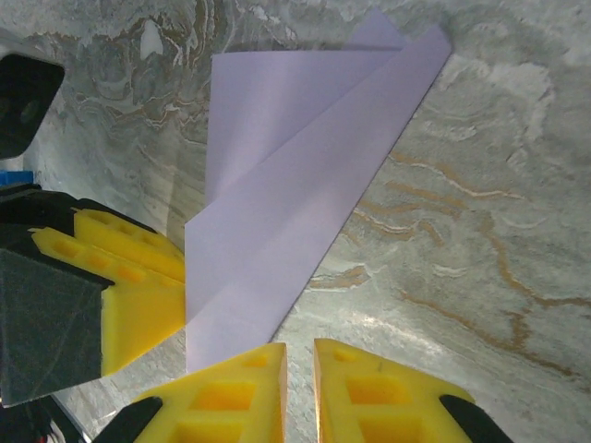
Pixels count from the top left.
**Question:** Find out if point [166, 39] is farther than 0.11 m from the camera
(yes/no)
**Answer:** yes

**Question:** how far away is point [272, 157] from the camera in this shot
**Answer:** 0.133 m

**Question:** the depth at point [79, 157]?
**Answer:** 0.251 m

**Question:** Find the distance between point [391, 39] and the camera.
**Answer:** 0.099 m

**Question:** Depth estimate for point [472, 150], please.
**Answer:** 0.089 m

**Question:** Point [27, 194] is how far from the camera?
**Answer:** 0.162 m

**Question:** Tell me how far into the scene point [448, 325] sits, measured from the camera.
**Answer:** 0.098 m

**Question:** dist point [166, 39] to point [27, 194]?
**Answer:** 0.096 m

